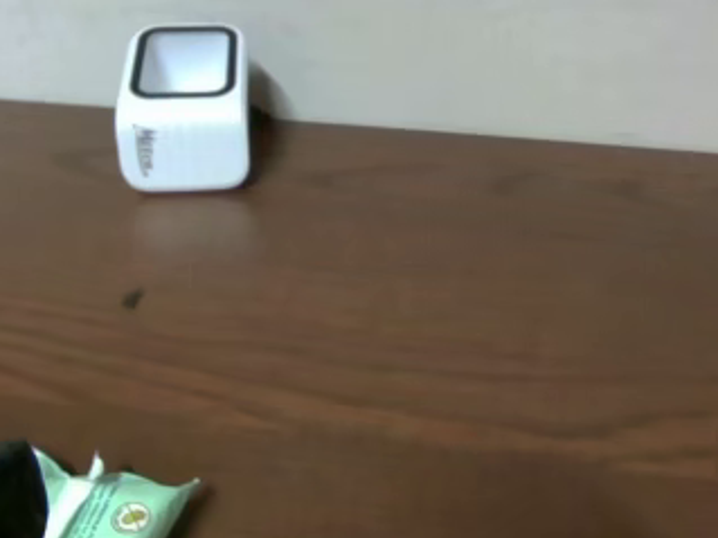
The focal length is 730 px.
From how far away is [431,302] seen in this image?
0.40 m

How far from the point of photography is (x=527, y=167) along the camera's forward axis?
545 millimetres

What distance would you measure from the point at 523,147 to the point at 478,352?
0.26 metres

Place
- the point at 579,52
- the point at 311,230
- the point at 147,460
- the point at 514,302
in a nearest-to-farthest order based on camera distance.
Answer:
the point at 147,460 → the point at 514,302 → the point at 311,230 → the point at 579,52

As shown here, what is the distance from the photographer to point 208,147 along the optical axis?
0.49m

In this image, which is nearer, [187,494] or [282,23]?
[187,494]

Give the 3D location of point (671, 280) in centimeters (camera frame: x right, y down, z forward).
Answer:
(18.4, 0.7, 42.0)

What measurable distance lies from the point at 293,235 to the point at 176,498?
221 millimetres

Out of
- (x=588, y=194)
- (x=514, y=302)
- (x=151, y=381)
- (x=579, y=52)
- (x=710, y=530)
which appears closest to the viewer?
(x=710, y=530)

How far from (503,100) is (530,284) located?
0.21 meters

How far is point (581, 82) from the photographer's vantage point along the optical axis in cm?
55.5

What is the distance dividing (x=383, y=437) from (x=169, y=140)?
0.869ft

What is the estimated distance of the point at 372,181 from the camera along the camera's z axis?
0.53 m

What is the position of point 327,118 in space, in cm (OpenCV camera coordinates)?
(-2.6, -12.8, 61.5)

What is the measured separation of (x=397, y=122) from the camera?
60.5 centimetres

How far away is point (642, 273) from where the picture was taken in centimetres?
42.5

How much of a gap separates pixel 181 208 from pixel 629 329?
0.29m

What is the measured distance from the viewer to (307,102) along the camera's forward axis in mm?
610

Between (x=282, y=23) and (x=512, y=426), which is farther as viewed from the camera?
(x=282, y=23)

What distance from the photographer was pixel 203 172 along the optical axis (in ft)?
1.64

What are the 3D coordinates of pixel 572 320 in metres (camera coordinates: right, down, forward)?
(0.115, 0.028, 0.389)

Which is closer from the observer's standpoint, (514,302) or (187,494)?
(187,494)

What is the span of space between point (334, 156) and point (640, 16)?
9.89 inches
